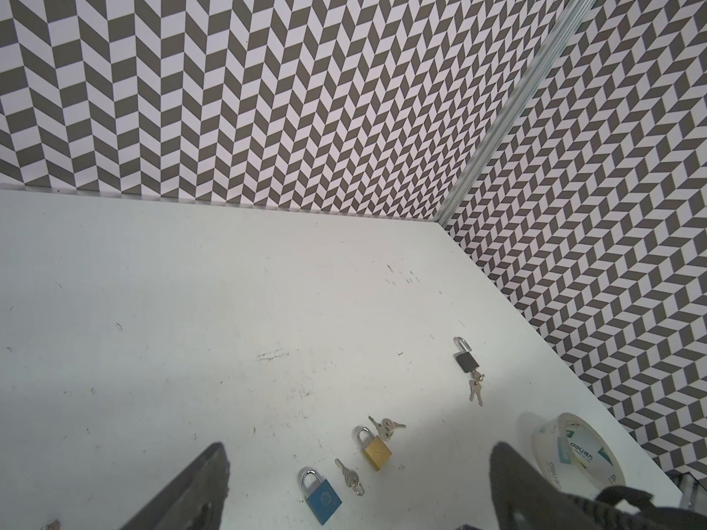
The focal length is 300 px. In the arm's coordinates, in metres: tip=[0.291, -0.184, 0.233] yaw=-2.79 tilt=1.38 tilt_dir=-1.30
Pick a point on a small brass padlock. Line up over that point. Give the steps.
Small brass padlock: at (375, 448)
Going straight down, the gripper lands: below the picture
Error right in the picture ≈ 0.113 m
Error up in the picture ≈ 0.112 m
Picture right, in the arm's axes = (cos(yaw), sin(yaw)) = (cos(-2.79), sin(-2.79)) = (-0.939, -0.344)
Picture up, in the arm's axes = (-sin(yaw), cos(yaw)) = (0.344, -0.939)
Move = error right * picture right + error up * picture up = 0.113 * (-0.939, -0.344) + 0.112 * (0.344, -0.939) = (-0.068, -0.144) m
Goal = tip + move = (0.291, -0.184) + (-0.068, -0.144) = (0.223, -0.328) m
Distance to move = sqrt((-0.068)^2 + (-0.144)^2) = 0.159 m
Lined up before the move (within 0.02 m)? 0.159 >= 0.02, so no
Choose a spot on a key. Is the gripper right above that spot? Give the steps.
Key: at (351, 478)
Going straight down, the gripper lands: below the picture
Error right in the picture ≈ 0.089 m
Error up in the picture ≈ 0.083 m
Picture right, in the arm's axes = (cos(yaw), sin(yaw)) = (cos(-2.79), sin(-2.79)) = (-0.939, -0.344)
Picture up, in the arm's axes = (-sin(yaw), cos(yaw)) = (0.344, -0.939)
Move = error right * picture right + error up * picture up = 0.089 * (-0.939, -0.344) + 0.083 * (0.344, -0.939) = (-0.055, -0.109) m
Goal = tip + move = (0.291, -0.184) + (-0.055, -0.109) = (0.236, -0.293) m
Distance to move = sqrt((-0.055)^2 + (-0.109)^2) = 0.122 m
Lined up (within 0.02 m)? 0.122 >= 0.02, so no
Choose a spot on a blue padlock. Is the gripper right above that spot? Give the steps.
Blue padlock: at (324, 501)
Going straight down, the gripper lands: below the picture
Error right in the picture ≈ 0.059 m
Error up in the picture ≈ 0.059 m
Picture right, in the arm's axes = (cos(yaw), sin(yaw)) = (cos(-2.79), sin(-2.79)) = (-0.939, -0.344)
Picture up, in the arm's axes = (-sin(yaw), cos(yaw)) = (0.344, -0.939)
Move = error right * picture right + error up * picture up = 0.059 * (-0.939, -0.344) + 0.059 * (0.344, -0.939) = (-0.035, -0.076) m
Goal = tip + move = (0.291, -0.184) + (-0.035, -0.076) = (0.256, -0.260) m
Distance to move = sqrt((-0.035)^2 + (-0.076)^2) = 0.084 m
Lined up (within 0.02 m)? 0.084 >= 0.02, so no
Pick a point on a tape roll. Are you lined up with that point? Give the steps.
Tape roll: at (577, 464)
Going straight down, the gripper lands: below the picture
Error right in the picture ≈ 0.383 m
Error up in the picture ≈ 0.126 m
Picture right, in the arm's axes = (cos(yaw), sin(yaw)) = (cos(-2.79), sin(-2.79)) = (-0.939, -0.344)
Picture up, in the arm's axes = (-sin(yaw), cos(yaw)) = (0.344, -0.939)
Move = error right * picture right + error up * picture up = 0.383 * (-0.939, -0.344) + 0.126 * (0.344, -0.939) = (-0.316, -0.250) m
Goal = tip + move = (0.291, -0.184) + (-0.316, -0.250) = (-0.025, -0.434) m
Distance to move = sqrt((-0.316)^2 + (-0.250)^2) = 0.403 m
Lined up (within 0.02 m)? 0.403 >= 0.02, so no
